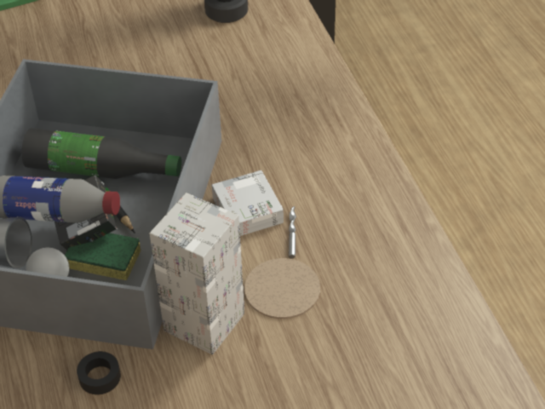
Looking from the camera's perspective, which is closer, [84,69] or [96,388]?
[96,388]

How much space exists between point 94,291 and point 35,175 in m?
0.352

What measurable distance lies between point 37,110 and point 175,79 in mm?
251

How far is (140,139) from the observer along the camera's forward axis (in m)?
1.676

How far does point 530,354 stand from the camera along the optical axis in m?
2.489

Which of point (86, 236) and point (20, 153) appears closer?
point (86, 236)

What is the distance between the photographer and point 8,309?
1403 millimetres

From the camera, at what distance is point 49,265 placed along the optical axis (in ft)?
4.708

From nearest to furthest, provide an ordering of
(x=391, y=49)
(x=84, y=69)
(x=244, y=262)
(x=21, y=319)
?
(x=21, y=319), (x=244, y=262), (x=84, y=69), (x=391, y=49)

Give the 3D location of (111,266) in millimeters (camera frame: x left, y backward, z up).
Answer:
(217, -1466, -83)

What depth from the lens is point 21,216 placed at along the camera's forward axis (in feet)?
4.720

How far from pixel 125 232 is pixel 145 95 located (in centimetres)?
22.1

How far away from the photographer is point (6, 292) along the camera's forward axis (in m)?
1.376

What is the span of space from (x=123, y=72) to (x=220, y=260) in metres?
0.429

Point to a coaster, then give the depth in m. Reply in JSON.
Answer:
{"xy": [282, 288], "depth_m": 1.466}

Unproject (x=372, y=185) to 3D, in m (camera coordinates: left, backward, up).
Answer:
(-0.148, -1.603, 0.028)

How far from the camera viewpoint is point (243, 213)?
1528 mm

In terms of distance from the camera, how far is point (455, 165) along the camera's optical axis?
2.916 meters
